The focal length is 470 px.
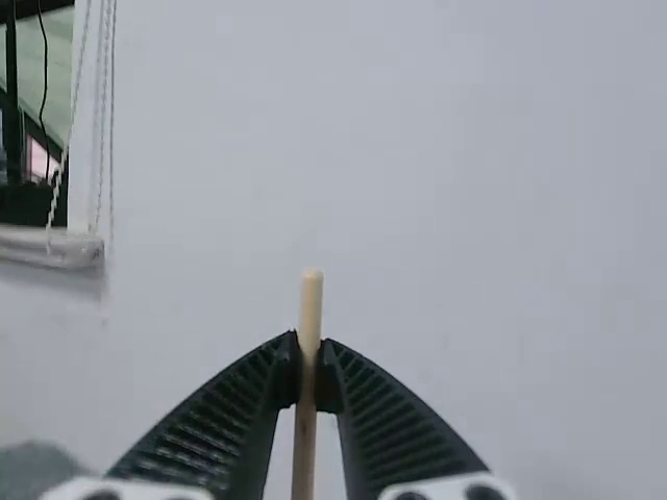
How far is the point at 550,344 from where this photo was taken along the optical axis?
11.17 inches

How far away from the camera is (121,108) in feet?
1.46

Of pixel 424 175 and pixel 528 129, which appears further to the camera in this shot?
pixel 424 175

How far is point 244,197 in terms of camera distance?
38.5cm

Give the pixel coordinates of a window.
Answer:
(43,124)

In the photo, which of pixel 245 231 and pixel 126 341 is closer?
pixel 245 231

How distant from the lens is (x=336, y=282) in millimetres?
350

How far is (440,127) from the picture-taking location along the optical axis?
0.30 metres

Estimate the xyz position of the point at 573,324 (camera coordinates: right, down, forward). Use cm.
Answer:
(13.5, 4.3, 27.7)

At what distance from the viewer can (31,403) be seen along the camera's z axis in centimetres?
54.5

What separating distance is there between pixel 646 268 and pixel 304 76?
257mm

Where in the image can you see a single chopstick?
[310,303]

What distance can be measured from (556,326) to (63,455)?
0.54m

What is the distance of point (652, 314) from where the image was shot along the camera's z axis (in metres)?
0.26

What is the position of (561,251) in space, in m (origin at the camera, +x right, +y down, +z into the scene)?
(0.127, 0.001, 0.277)

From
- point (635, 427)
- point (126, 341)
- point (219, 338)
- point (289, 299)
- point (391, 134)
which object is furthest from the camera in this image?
point (126, 341)

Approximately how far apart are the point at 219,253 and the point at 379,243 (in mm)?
149

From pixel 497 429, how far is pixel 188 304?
10.78 inches

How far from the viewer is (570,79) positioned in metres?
0.27
